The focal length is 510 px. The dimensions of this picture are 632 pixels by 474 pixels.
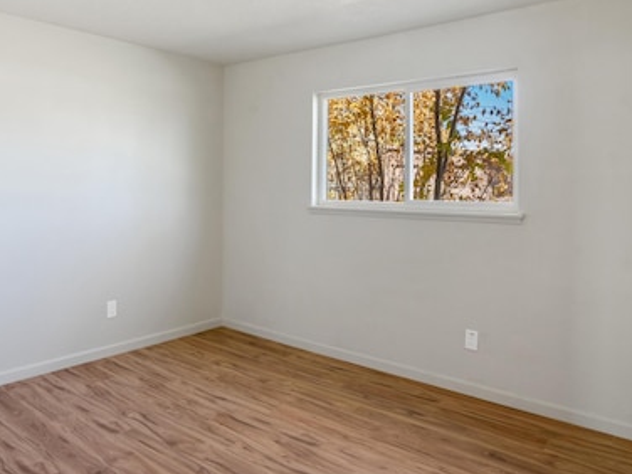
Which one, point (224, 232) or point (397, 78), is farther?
point (224, 232)

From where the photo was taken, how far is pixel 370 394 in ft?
11.4

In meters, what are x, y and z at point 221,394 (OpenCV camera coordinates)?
(-0.62, 1.00, 3.34)

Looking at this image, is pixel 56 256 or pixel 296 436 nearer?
pixel 296 436

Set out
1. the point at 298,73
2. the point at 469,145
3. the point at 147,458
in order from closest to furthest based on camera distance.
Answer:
the point at 147,458 < the point at 469,145 < the point at 298,73

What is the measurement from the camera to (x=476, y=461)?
2713 millimetres

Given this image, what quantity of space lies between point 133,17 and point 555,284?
3.13 meters

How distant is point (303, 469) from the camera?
2537mm

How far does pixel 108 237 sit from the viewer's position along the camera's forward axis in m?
3.84

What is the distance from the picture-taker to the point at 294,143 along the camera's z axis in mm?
4224

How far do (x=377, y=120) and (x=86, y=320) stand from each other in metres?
2.68

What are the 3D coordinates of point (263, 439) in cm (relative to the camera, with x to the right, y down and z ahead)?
(-29, 106, 279)

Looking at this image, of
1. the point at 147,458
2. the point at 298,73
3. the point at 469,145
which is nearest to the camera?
the point at 147,458

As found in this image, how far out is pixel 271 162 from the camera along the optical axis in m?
4.39

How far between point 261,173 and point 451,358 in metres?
2.12

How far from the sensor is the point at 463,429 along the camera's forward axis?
10.0 feet

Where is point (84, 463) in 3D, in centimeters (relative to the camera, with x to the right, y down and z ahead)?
(-112, 108, 245)

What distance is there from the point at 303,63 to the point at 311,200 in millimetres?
1142

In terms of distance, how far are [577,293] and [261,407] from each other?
1.95 metres

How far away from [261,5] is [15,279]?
243cm

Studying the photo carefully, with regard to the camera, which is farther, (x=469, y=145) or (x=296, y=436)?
(x=469, y=145)

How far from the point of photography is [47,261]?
3469 millimetres

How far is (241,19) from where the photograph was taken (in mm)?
3267
